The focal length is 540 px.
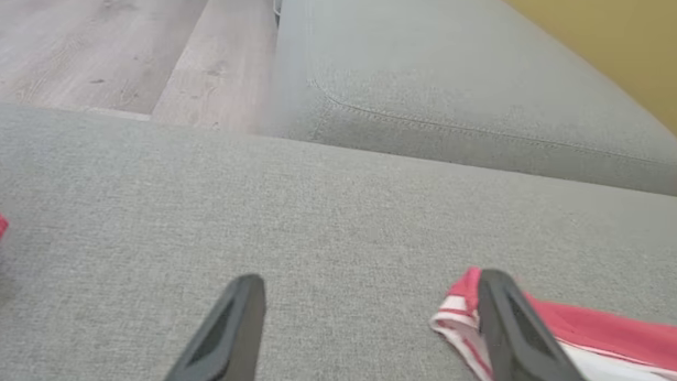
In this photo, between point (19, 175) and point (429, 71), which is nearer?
point (19, 175)

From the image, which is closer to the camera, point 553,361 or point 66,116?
point 553,361

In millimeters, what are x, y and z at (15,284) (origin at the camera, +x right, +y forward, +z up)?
(-138, 234, -41)

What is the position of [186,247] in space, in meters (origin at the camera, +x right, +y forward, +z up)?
(-0.076, 0.273, -0.029)

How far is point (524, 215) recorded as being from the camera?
0.371 m

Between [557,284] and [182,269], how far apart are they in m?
0.202

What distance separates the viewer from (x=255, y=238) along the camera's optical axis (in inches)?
11.40

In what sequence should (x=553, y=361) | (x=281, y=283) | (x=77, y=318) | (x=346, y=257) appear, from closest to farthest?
(x=553, y=361) → (x=77, y=318) → (x=281, y=283) → (x=346, y=257)

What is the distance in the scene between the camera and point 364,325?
0.244 meters

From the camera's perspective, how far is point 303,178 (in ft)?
1.184

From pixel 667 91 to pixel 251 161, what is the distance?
2.552ft

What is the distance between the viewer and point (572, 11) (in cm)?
120.2

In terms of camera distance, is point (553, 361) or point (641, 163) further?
point (641, 163)

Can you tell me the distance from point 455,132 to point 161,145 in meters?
0.362

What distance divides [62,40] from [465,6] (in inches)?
42.93

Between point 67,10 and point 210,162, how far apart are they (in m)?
1.678

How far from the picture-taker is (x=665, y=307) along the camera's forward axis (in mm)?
293

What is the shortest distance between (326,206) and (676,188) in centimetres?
58.5

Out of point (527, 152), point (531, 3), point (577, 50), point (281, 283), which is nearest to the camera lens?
point (281, 283)

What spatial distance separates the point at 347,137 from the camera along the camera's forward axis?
2.029ft

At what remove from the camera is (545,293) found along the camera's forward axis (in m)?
0.287

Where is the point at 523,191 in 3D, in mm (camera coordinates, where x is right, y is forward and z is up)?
(144, 413, 0)

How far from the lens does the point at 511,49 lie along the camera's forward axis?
0.849 metres
